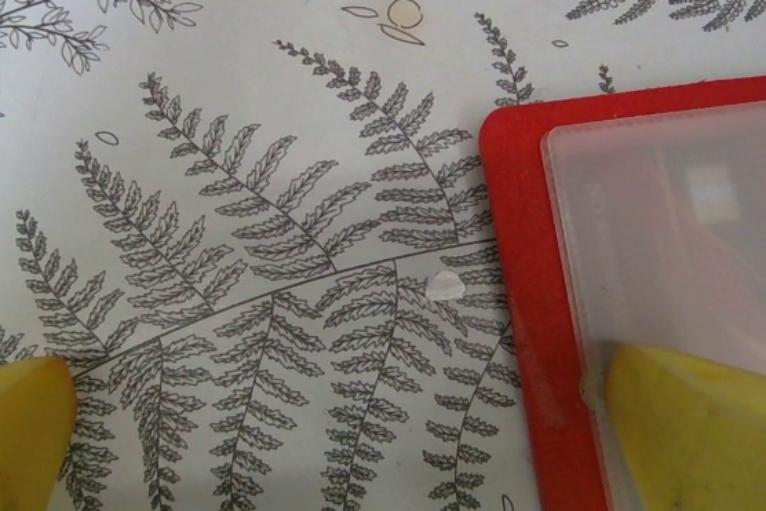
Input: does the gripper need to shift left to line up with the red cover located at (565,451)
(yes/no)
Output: no
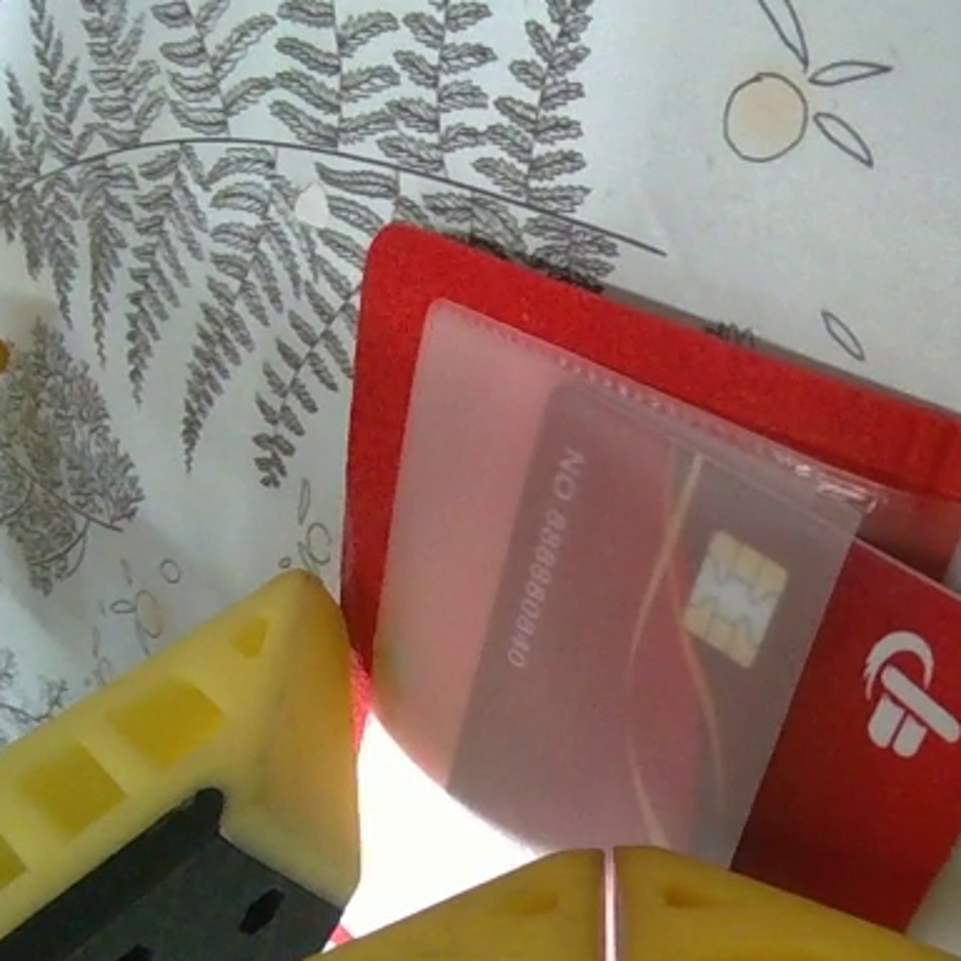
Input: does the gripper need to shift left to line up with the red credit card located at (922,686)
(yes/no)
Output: no
